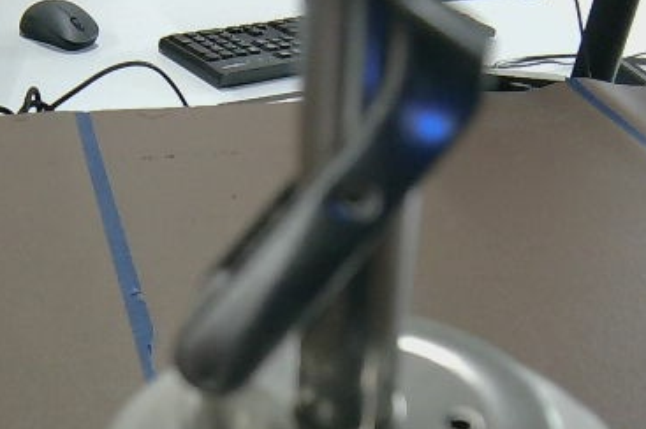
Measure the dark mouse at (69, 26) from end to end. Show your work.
Physical size ≈ 9.5 cm
Edges: (25, 12), (97, 36)
Apparent size = sqrt((97 - 25)^2 + (36 - 12)^2) = 76 px
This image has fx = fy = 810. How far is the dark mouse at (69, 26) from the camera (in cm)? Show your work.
Depth = focal length * physical size / apparent size = 810 * 9.5 / 76 = 101.2 cm
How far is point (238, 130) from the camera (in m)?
0.57
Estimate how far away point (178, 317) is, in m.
0.39
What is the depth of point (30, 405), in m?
0.34
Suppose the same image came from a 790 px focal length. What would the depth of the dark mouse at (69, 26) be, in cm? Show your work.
Depth = focal length * physical size / apparent size = 790 * 9.5 / 76 = 98.8 cm
